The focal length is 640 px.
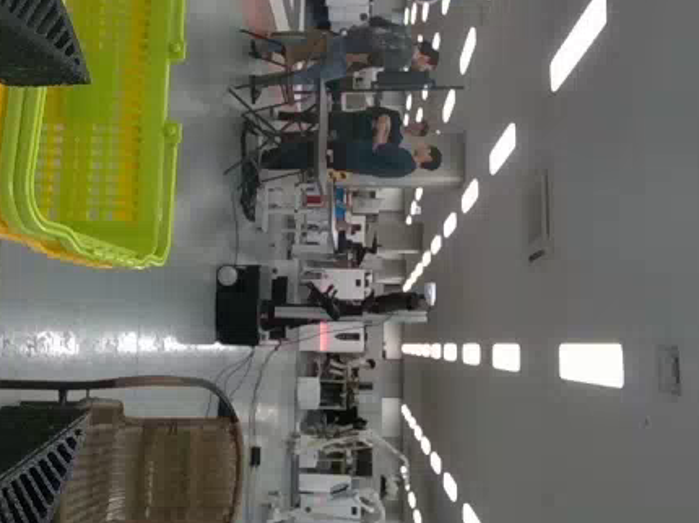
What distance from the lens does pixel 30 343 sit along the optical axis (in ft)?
6.727

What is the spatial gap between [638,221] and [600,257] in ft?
1.923

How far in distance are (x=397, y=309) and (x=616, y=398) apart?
1.540 m

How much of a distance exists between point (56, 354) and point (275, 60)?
4.288m

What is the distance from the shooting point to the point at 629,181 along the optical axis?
4.002 m

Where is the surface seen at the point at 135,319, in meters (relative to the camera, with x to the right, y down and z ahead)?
(-1.016, 0.275, 3.002)

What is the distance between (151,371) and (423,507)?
6.949 metres

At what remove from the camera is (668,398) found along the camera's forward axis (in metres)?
3.475

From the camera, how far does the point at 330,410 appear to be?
846.9cm

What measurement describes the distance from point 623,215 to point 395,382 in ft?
16.969

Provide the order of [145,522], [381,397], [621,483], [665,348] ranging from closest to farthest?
[145,522] < [665,348] < [621,483] < [381,397]

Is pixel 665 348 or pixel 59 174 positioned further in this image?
pixel 665 348

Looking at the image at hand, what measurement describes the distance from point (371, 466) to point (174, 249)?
5.763m

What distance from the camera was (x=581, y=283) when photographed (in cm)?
478.9

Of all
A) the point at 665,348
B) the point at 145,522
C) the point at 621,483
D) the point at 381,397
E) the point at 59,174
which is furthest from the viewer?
the point at 381,397

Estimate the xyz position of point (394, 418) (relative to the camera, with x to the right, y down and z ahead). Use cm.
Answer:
(58.5, 209.0, 863.3)

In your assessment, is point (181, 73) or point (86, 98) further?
point (181, 73)

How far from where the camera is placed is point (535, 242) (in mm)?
5758

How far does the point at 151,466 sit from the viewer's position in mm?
1872

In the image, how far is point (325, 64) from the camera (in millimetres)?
5557

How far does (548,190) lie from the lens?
17.986 ft

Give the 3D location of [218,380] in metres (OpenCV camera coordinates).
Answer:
(-0.962, 0.878, 4.683)

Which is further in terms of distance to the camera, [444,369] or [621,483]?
[444,369]
